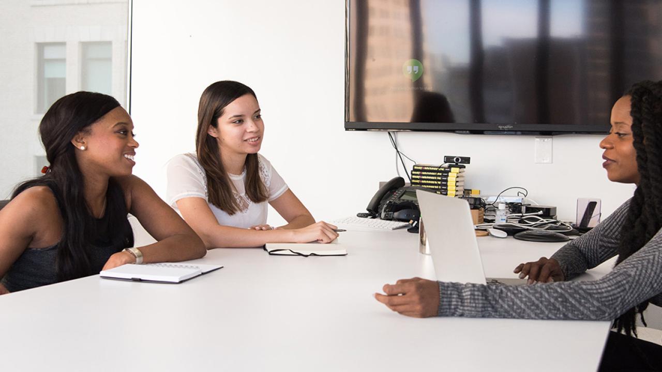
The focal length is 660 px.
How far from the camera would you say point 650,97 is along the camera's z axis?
1.44 metres

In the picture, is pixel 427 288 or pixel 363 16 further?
pixel 363 16

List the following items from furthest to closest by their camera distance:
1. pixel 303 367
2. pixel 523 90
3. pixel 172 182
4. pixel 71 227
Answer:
pixel 523 90 → pixel 172 182 → pixel 71 227 → pixel 303 367

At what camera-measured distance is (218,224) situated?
2205 millimetres

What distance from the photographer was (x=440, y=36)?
3578 millimetres

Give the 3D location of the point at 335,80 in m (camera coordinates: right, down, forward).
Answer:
(0.02, -0.60, 3.76)

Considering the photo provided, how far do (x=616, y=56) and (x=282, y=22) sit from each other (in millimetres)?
1801

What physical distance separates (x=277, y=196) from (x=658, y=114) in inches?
64.2

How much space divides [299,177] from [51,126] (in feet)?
6.64

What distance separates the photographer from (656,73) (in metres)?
3.29

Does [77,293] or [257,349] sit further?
[77,293]

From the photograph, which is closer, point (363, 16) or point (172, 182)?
point (172, 182)

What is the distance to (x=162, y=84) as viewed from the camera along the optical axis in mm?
4012

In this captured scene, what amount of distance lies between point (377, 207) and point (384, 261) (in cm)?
119

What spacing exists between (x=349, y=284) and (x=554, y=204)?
2.25 m

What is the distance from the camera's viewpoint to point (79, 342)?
1037 millimetres

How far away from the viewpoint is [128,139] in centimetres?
201

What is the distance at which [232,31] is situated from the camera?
3891mm

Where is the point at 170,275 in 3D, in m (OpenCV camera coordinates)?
(-0.36, 0.20, 1.50)

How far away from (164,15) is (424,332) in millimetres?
3344

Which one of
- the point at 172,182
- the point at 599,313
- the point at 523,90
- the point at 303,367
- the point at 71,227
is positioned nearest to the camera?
the point at 303,367

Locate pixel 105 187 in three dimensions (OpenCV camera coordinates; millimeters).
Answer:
(-681, 5, 2006)

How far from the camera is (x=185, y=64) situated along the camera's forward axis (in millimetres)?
3975
